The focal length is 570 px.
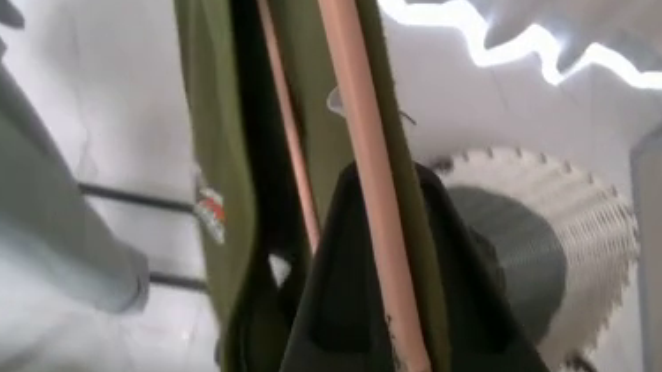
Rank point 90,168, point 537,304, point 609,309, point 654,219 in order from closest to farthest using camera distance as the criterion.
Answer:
point 609,309 < point 537,304 < point 90,168 < point 654,219

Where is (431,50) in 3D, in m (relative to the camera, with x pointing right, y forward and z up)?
(0.237, 1.332, 0.318)

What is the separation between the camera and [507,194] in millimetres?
894

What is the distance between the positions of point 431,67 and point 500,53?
0.187 m

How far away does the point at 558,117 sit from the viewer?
1.353m

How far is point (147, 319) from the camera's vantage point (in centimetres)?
105.7

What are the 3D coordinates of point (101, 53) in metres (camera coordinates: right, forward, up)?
(-0.471, 1.179, 0.273)

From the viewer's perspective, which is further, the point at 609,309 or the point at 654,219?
the point at 654,219

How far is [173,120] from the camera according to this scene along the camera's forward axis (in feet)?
3.829

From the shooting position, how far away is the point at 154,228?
1095mm

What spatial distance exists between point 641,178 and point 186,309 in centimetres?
107.9

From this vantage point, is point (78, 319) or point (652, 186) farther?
point (652, 186)

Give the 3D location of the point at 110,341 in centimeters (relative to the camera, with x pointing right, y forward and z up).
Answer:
(-39.8, 103.1, -28.1)

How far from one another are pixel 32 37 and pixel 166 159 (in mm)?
375

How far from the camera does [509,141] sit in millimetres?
1306

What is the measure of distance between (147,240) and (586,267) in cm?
77.4

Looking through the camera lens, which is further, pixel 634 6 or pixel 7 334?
pixel 634 6

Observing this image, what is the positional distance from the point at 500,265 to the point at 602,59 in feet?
2.194

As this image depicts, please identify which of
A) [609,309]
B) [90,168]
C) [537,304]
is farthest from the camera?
[90,168]

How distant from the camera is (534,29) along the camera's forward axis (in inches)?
52.32

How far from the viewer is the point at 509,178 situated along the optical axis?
0.832 meters

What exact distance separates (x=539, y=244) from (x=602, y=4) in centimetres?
59.0

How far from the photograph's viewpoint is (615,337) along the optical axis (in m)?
1.232
